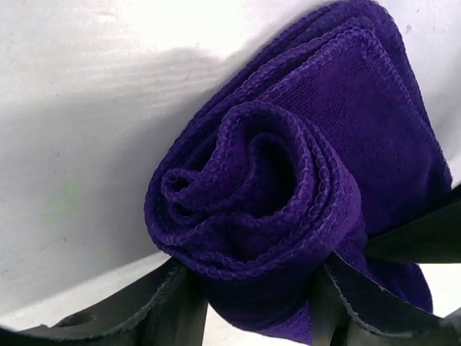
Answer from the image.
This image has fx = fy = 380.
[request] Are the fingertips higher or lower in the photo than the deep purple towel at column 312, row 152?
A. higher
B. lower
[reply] B
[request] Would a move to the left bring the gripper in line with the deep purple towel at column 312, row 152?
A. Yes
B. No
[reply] B
